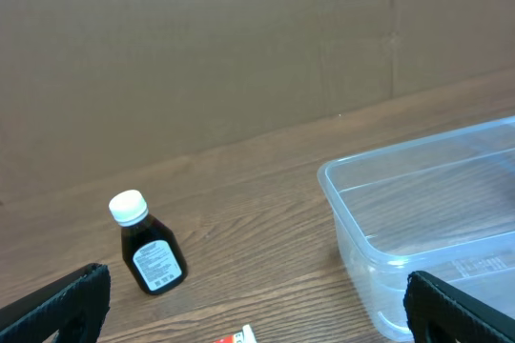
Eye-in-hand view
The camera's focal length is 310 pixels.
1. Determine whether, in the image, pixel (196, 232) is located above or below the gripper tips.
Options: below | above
above
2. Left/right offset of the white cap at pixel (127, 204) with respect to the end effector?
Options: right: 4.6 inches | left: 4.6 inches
left: 4.6 inches
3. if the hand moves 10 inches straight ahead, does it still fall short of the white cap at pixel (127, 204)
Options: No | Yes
No
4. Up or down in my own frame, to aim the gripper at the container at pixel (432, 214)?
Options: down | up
down
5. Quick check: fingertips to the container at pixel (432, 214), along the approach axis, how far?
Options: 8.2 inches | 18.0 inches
8.2 inches
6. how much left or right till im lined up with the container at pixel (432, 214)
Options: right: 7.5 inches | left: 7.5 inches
right: 7.5 inches
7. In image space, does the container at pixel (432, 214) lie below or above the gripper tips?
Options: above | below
above
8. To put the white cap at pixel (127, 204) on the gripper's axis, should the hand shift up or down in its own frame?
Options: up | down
down
